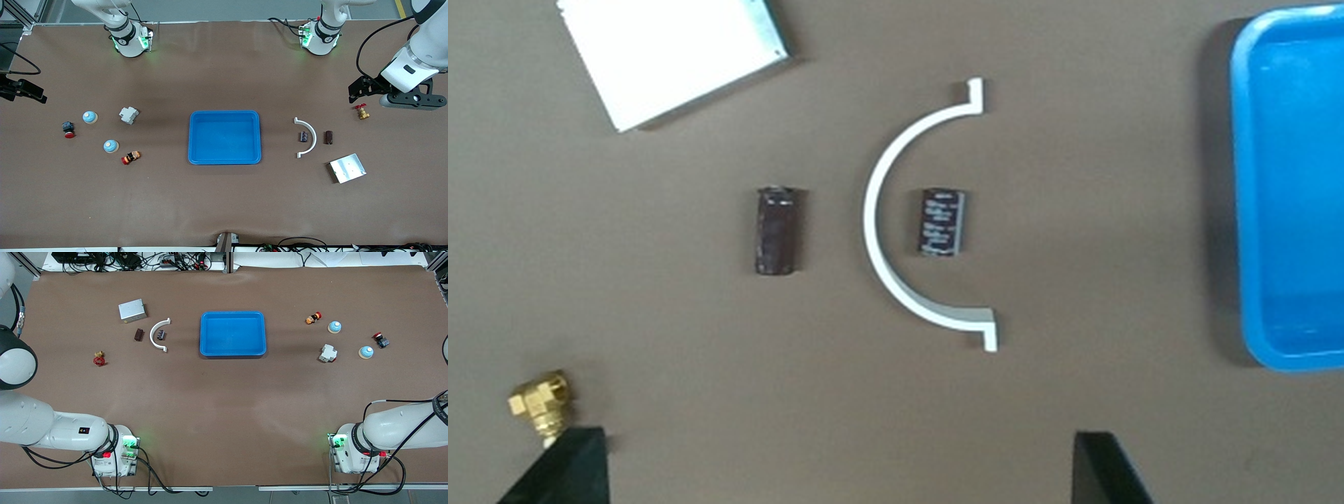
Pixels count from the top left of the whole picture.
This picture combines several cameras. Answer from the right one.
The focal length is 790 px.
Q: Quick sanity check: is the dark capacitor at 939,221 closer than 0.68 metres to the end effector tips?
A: Yes
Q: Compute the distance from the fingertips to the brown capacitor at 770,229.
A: 0.414 metres
